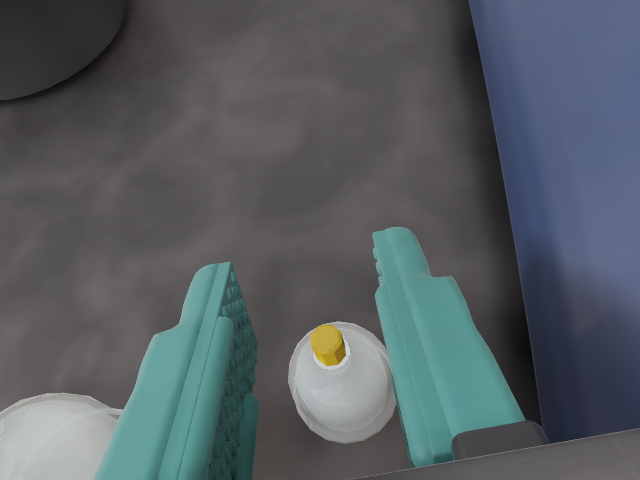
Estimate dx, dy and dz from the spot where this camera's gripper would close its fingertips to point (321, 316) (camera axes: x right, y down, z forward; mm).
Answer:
(3, 18, 79)

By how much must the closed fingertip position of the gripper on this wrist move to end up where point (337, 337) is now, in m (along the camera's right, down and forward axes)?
(0.007, 0.015, 0.016)

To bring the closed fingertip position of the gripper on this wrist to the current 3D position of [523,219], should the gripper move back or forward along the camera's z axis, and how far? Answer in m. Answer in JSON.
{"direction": "forward", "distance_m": 0.030}

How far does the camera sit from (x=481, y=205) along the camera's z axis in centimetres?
24.7

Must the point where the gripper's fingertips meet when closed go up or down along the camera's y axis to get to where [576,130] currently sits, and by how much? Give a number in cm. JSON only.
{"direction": "up", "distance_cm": 4.7}

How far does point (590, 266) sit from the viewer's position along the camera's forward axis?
151mm

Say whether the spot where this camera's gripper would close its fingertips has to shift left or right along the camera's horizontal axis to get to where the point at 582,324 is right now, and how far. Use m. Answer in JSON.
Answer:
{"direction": "right", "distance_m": 0.071}

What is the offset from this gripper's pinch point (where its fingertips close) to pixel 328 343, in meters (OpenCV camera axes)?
(0.005, 0.017, 0.015)

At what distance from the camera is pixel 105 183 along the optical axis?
289 millimetres

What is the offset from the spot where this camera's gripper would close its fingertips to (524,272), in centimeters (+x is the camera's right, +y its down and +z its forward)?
(6.8, -0.3, 2.8)

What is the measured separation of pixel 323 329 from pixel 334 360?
1.1 cm

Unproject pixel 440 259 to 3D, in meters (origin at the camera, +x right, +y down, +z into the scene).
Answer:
(0.051, 0.008, 0.237)

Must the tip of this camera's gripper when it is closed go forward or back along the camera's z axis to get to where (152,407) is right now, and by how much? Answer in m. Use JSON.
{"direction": "back", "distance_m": 0.054}

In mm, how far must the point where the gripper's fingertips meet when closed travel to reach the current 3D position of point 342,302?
83

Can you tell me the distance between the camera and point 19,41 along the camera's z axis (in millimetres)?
293

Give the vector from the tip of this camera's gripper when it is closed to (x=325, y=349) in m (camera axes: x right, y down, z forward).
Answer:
(0.004, 0.019, 0.014)

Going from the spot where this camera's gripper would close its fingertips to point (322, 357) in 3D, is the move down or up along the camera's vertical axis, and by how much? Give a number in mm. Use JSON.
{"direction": "down", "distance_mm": 22}

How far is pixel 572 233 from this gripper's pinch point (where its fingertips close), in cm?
7.5
